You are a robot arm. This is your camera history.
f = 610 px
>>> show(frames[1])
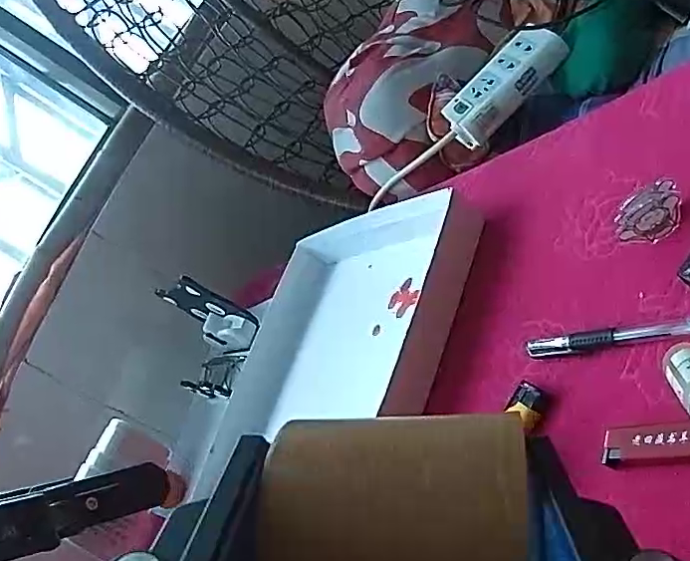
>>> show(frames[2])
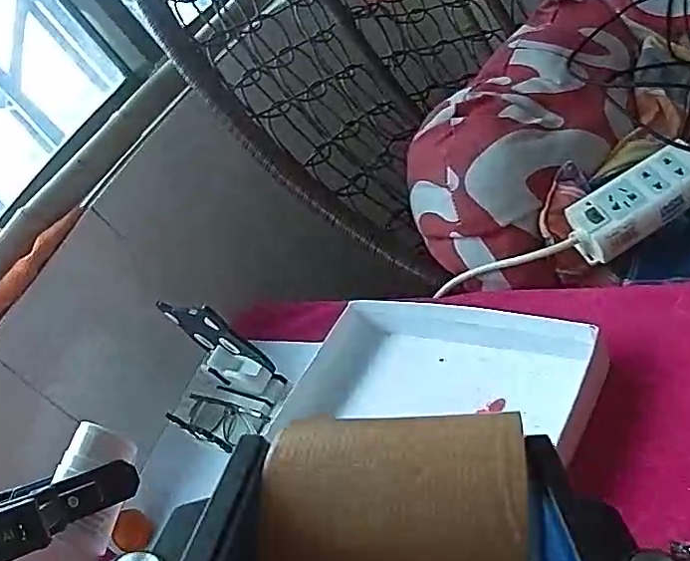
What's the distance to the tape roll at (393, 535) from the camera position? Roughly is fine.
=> 9 centimetres
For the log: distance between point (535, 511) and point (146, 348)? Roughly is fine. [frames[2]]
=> 66 centimetres
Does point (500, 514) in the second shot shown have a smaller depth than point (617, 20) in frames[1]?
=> yes
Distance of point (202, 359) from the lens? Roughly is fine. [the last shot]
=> 74 centimetres
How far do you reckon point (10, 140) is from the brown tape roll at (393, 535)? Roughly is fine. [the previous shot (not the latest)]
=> 110 centimetres
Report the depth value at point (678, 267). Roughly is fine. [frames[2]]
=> 45 centimetres
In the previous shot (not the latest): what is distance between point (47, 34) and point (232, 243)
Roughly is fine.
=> 51 centimetres
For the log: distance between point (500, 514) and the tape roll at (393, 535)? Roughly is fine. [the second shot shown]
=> 2 centimetres
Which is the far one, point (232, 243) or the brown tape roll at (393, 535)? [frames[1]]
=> point (232, 243)
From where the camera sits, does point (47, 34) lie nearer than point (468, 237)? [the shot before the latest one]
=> no
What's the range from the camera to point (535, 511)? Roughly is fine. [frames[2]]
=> 9 centimetres
